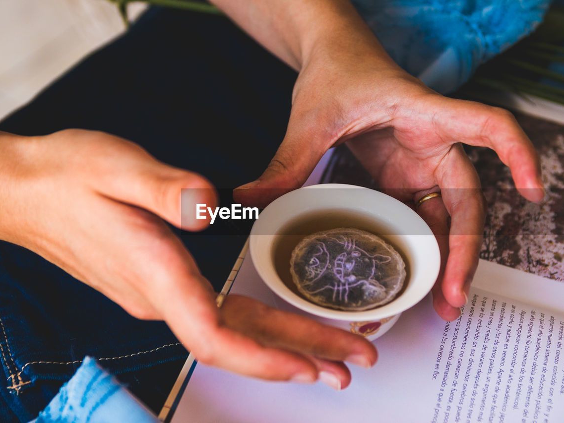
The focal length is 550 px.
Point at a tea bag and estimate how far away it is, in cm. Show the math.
Position in the image: (346, 270)
Edge pixels: (289, 262), (405, 276)
Size in pixels = sqrt((405 - 289)**2 + (276 - 262)**2) = 117 px
Actual size ~ 5.7 cm
Depth = focal length * actual size / size in pixels = 550 * 5.7 / 117 = 26.8 cm
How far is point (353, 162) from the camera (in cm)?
36.2
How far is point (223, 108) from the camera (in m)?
0.383
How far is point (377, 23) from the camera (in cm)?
37.7
